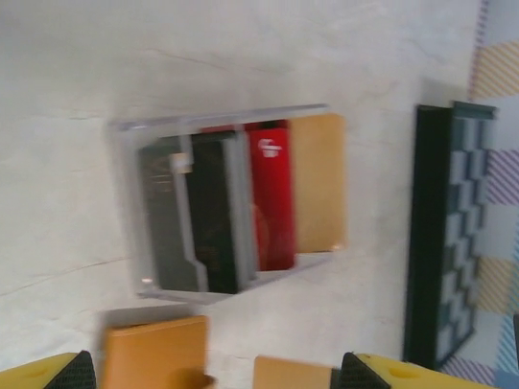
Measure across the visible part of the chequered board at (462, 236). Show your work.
Actual size ≈ 33.2 cm
Opposite edges: (454, 351), (472, 119)
Size in pixels = √((472 - 454)² + (351 - 119)²) = 233 px
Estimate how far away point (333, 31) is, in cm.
33.4
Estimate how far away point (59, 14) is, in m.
0.186
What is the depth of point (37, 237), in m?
0.192
